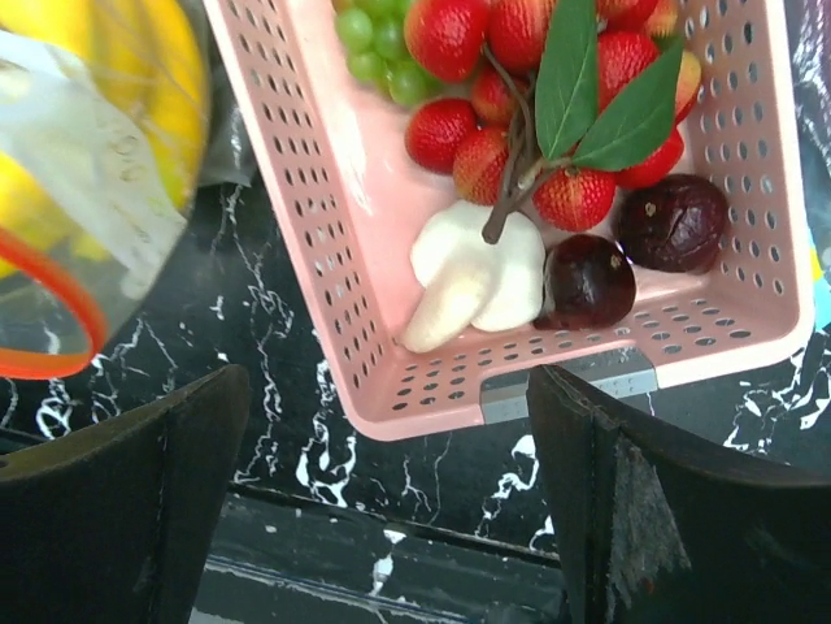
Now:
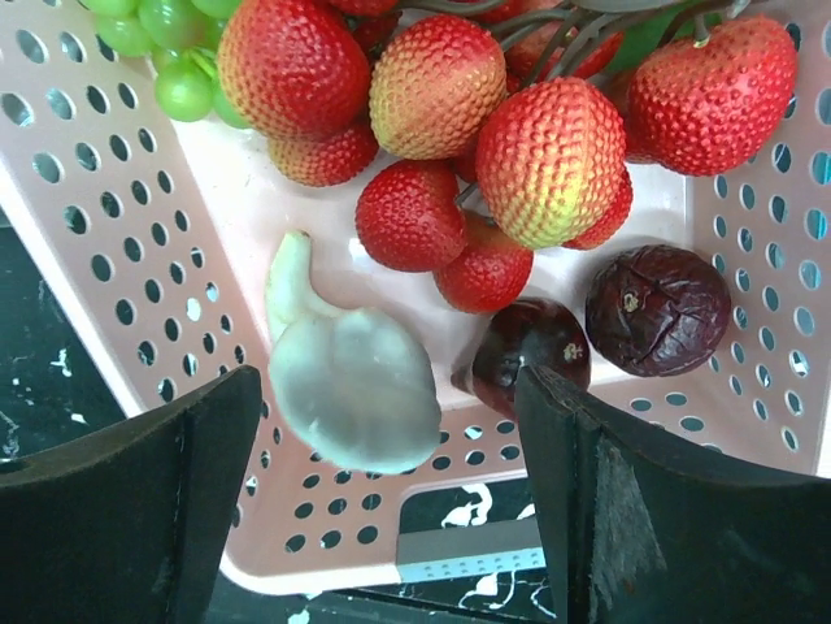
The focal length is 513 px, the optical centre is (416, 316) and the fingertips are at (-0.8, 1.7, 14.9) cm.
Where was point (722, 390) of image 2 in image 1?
[731, 282]
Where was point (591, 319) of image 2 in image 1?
[624, 229]
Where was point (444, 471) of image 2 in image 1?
[513, 360]
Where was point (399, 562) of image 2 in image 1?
[482, 404]
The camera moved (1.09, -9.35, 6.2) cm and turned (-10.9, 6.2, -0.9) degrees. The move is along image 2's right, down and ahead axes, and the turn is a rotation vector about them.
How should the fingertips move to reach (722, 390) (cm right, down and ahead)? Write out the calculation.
Same point in image 1: (731, 282)
Lens distortion: small
With the camera's turn undone = (731, 282) rotated by (10.9, -6.2, 0.9) degrees = (668, 191)
Shift in y = 191 − 390 = -199 px
Pixels from centre = 191 − 316 = -125 px
Depth = (focal length × move down − pixels from centre × move ahead) / shift = (513 × (-9.35) − (-125) × 6.2) / (-199) = (-4796.55 − (-775)) / (-199) = -4021.55 / (-199) = 20.2 cm
Right of the camera ≈ 12.2 cm
Down from the camera ≈ 2.9 cm
Offset = (right, down, depth) − fingertips = (12.2, 2.9, 20.2) − (-0.8, 1.7, 14.9) = (13.0, 1.2, 5.3) cm
Between the fingers? no
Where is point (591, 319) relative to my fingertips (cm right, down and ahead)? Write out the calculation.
Same point in image 1: (624, 229)
Lens distortion: small
With the camera's turn undone = (624, 229) rotated by (10.9, -6.2, 0.9) degrees = (573, 132)
Shift in y = 132 − 319 = -187 px
Pixels from centre = 132 − 316 = -184 px
Depth = (focal length × move down − pixels from centre × move ahead) / shift = (513 × (-9.35) − (-184) × 6.2) / (-187) = (-4796.55 − (-1140.8)) / (-187) = -3655.75 / (-187) = 19.5 cm
Right of the camera = (x − centre x) × depth / focal length = (591 − 416) × 19.5 / 513 = 6.7 cm
Down from the camera = (y − centre y) × depth / focal length = (319 − 316) × 19.5 / 513 = 0.1 cm
Offset = (right, down, depth) − fingertips = (6.7, 0.1, 19.5) − (-0.8, 1.7, 14.9) = (7.5, -1.6, 4.6) cm
Between the fingers? no
